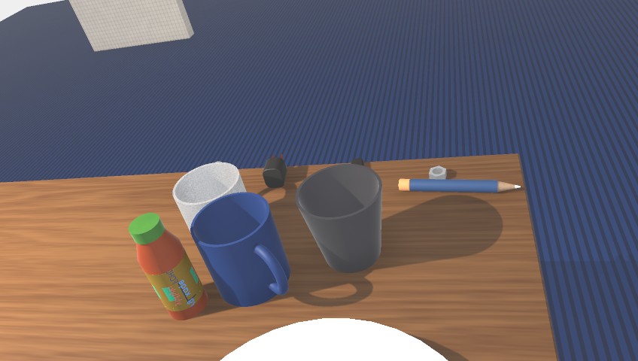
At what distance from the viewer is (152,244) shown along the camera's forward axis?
470 mm

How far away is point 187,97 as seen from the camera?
2669 millimetres

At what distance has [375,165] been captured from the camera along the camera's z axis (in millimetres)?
671

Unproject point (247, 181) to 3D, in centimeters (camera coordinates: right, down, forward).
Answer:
(-10.1, 0.2, 70.5)

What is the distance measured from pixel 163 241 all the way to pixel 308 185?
0.15 m

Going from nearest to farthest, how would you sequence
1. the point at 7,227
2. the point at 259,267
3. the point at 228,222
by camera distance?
1. the point at 259,267
2. the point at 228,222
3. the point at 7,227

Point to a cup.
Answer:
(340, 198)

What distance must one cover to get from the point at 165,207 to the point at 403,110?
154.3 cm

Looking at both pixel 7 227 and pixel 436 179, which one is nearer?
pixel 436 179

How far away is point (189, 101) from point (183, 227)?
2093 millimetres

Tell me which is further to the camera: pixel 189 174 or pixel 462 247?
pixel 189 174

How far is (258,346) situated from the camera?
45.1 cm

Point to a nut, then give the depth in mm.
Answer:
[437,173], 627 mm

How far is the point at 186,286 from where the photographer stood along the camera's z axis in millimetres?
503

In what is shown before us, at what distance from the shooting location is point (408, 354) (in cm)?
41.6

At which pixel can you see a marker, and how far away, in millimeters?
(454, 185), 586 millimeters

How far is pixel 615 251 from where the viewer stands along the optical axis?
129.8cm

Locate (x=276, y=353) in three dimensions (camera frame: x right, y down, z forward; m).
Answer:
(-0.038, 0.154, 0.446)

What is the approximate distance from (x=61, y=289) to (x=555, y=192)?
137.5 cm

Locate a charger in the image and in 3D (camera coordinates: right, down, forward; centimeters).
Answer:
(274,172), at (-5.8, -1.0, 66.1)

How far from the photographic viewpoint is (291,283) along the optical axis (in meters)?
0.53
